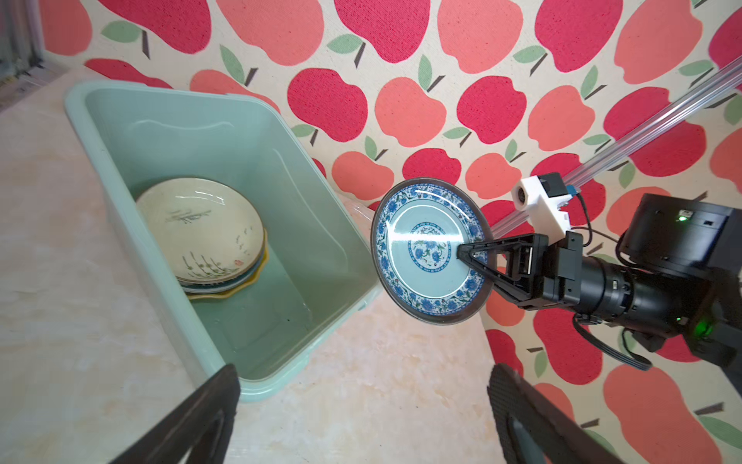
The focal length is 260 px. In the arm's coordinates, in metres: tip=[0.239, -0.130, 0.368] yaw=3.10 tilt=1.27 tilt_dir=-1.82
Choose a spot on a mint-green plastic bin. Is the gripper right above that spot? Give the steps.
Mint-green plastic bin: at (153, 136)
Spot straight below the gripper: (194, 453)
Gap right in the image ≈ -0.193 m
Gap up in the image ≈ 0.299 m
Image right, in the arm's axes = (cos(yaw), sin(yaw)) = (cos(3.10), sin(3.10)) = (-0.999, 0.042)
Image up, in the arm's axes = (-sin(yaw), cos(yaw)) = (-0.042, -0.999)
Move = gap right × image right + gap up × image up = -0.193 × (-0.999, 0.042) + 0.299 × (-0.042, -0.999) = (0.180, -0.307) m
Goal = tip + move = (0.239, -0.130) + (0.180, -0.307) = (0.419, -0.437) m
Length of the move = √(0.180² + (-0.307)²) = 0.356 m
Lined up (within 0.02 m)? 0.356 ≥ 0.02, so no
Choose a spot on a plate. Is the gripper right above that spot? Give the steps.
Plate: at (429, 218)
Spot straight below the gripper: (194, 453)
Gap right in the image ≈ 0.129 m
Gap up in the image ≈ 0.189 m
Image right, in the arm's axes = (cos(yaw), sin(yaw)) = (cos(3.10), sin(3.10)) = (-0.999, 0.042)
Image up, in the arm's axes = (-sin(yaw), cos(yaw)) = (-0.042, -0.999)
Move = gap right × image right + gap up × image up = 0.129 × (-0.999, 0.042) + 0.189 × (-0.042, -0.999) = (-0.137, -0.183) m
Goal = tip + move = (0.239, -0.130) + (-0.137, -0.183) = (0.102, -0.313) m
Length of the move = √((-0.137)² + (-0.183)²) = 0.229 m
Lined up (within 0.02 m)? 0.229 ≥ 0.02, so no
